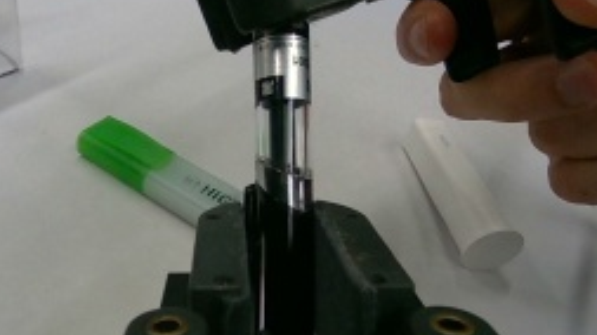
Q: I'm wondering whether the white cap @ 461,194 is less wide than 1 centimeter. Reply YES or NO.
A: NO
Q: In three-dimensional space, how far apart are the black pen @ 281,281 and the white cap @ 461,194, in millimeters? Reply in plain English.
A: The segment joining the black pen @ 281,281 and the white cap @ 461,194 has a length of 179 millimeters.
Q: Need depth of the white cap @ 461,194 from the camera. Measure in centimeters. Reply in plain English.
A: The white cap @ 461,194 sits 24.0 centimeters from the camera.
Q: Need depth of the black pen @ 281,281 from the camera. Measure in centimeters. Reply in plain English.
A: From the viewpoint of this photo, the black pen @ 281,281 is 9.2 centimeters away.
